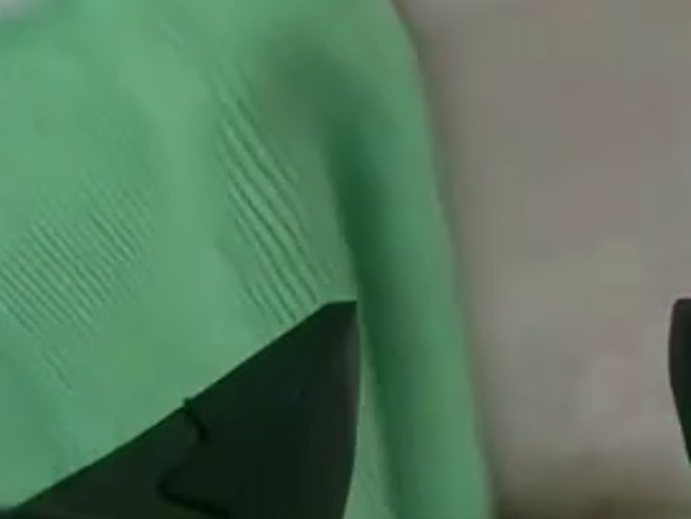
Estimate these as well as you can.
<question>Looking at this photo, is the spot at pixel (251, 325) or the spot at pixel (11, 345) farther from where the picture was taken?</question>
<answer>The spot at pixel (11, 345), by depth.</answer>
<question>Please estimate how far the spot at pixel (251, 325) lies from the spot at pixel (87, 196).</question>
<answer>Best guess: 4.0 cm.</answer>
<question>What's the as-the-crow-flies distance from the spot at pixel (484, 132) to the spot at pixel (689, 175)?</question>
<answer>Just about 3.9 cm.</answer>
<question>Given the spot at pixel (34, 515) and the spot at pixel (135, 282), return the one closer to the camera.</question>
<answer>It's the spot at pixel (34, 515).</answer>
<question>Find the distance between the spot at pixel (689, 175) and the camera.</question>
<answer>Depth: 14.6 cm.</answer>
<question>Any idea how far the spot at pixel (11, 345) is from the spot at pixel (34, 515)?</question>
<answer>Looks like 14.5 cm.</answer>
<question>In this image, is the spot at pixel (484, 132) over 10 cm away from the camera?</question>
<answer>Yes</answer>
